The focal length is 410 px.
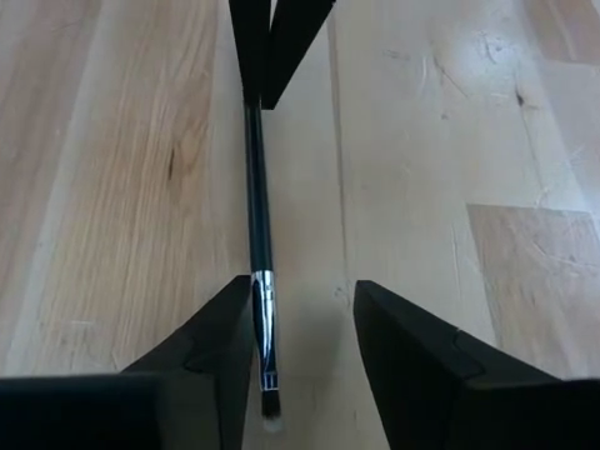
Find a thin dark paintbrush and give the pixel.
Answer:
[255,188]

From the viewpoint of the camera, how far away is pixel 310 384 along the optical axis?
0.086 metres

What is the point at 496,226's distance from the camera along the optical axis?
0.108 metres

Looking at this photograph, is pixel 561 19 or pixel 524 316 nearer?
pixel 524 316

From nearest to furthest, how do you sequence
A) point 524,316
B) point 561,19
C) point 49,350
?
1. point 49,350
2. point 524,316
3. point 561,19

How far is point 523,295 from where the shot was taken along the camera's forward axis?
10.2cm

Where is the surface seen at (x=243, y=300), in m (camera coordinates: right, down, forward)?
(-0.011, 0.014, 0.074)

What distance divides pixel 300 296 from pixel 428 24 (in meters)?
0.095

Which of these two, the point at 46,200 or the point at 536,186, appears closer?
the point at 46,200

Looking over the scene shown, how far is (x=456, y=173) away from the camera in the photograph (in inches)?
4.38

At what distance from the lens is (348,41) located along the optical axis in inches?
4.73

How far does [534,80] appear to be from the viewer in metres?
0.129

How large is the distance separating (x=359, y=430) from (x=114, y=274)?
0.202ft

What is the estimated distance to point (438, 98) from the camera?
0.119 m

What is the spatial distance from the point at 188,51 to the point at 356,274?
75mm

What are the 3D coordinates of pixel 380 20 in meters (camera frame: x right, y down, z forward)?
(0.024, -0.062, 0.125)

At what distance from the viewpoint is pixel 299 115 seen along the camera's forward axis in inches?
4.29
